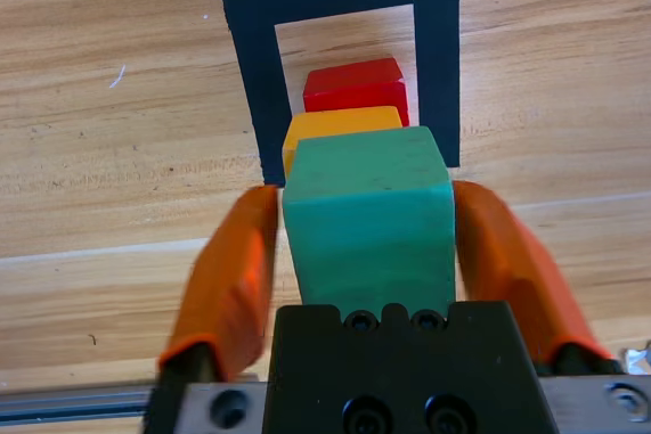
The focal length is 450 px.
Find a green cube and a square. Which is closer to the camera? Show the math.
Green cube: at (366, 207), depth ≈ 10.5 cm
Square: at (429, 35), depth ≈ 20.2 cm
Depths: 10.5 < 20.2
Closer: green cube
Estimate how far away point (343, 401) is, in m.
0.06
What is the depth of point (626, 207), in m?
0.24
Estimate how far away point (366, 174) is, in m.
0.11
